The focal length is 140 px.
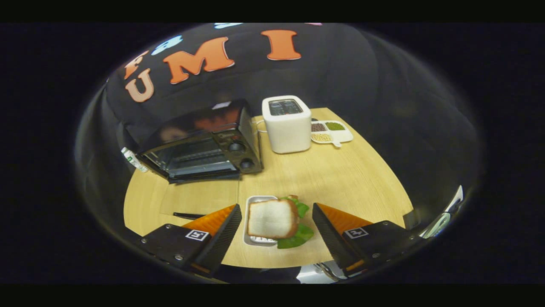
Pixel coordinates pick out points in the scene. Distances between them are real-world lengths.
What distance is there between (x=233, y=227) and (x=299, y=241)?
153 millimetres

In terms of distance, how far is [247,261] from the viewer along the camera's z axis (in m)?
0.23

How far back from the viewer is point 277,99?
39.9 cm

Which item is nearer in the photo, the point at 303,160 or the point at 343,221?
the point at 343,221

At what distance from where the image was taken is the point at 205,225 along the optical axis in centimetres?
9.4

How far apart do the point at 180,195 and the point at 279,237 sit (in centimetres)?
38.7

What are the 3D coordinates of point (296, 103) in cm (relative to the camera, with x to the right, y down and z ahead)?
(5.8, -18.5, 37.1)

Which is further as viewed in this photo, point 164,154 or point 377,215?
point 164,154

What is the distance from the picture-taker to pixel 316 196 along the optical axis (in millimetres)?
313

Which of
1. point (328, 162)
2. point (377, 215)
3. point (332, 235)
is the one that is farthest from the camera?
point (328, 162)

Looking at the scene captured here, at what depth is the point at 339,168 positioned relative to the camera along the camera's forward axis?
357 mm

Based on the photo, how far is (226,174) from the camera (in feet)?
1.21

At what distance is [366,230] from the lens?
71 millimetres

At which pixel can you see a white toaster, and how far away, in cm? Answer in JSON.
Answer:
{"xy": [287, 123], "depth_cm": 32.6}

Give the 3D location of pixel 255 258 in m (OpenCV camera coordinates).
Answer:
(-0.047, 0.257, 0.234)

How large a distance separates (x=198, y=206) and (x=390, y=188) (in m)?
0.55

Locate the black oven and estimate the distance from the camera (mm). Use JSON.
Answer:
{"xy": [200, 147], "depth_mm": 444}

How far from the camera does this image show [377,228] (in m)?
0.07

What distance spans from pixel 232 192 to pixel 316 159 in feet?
0.86

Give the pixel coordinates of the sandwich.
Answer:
(274, 219)

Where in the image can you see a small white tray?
[255, 200]
